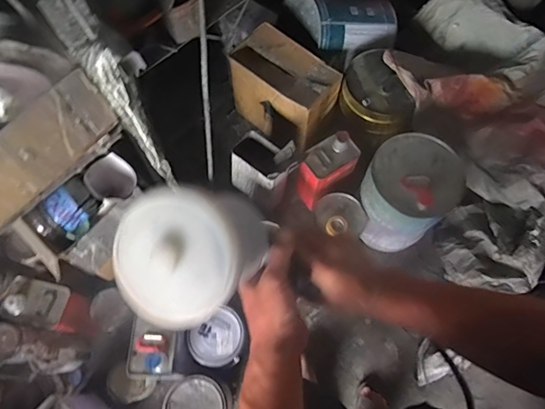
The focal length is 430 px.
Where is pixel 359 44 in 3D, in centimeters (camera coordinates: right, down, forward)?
(30.2, -55.6, 147.8)

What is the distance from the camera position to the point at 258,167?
1.31 metres

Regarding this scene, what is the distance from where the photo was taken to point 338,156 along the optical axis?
1318 mm

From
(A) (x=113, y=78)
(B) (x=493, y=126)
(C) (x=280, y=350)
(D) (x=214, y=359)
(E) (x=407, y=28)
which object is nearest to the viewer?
(C) (x=280, y=350)

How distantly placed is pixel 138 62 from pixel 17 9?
1.393 feet

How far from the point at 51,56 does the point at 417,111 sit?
1.03m

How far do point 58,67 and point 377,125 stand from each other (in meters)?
0.95

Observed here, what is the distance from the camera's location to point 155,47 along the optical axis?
1.18 m

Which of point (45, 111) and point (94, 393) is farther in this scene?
point (94, 393)

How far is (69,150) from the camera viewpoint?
90.7cm

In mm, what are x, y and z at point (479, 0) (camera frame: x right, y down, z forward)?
(693, -682, 1428)

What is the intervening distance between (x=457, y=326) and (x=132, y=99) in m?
0.69

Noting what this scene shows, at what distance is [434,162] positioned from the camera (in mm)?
1249

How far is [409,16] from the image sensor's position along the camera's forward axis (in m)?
1.75

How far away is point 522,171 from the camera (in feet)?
3.97

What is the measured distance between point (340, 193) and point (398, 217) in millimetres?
205

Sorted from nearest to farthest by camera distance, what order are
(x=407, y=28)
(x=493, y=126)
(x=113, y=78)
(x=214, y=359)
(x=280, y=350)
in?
(x=280, y=350) < (x=113, y=78) < (x=214, y=359) < (x=493, y=126) < (x=407, y=28)

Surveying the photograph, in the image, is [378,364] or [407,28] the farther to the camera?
[407,28]

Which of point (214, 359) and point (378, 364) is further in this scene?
point (378, 364)

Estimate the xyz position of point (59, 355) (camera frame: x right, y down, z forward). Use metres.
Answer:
(-0.577, 0.408, 1.155)

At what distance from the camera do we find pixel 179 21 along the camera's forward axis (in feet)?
3.73

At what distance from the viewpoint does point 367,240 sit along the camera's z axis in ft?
4.75

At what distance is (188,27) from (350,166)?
62.1cm
